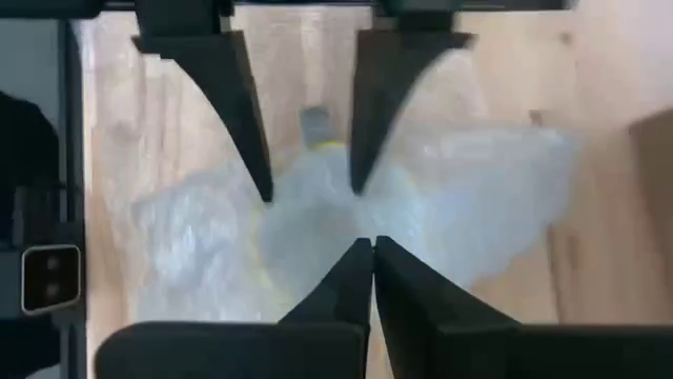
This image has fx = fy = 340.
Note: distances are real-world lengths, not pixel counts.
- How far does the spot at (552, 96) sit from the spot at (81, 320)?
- 425 mm.
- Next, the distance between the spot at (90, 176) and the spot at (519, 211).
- 352 mm.
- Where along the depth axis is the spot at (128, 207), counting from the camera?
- 276 mm.
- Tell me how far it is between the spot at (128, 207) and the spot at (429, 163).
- 248 mm.
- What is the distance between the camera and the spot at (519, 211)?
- 274 mm.
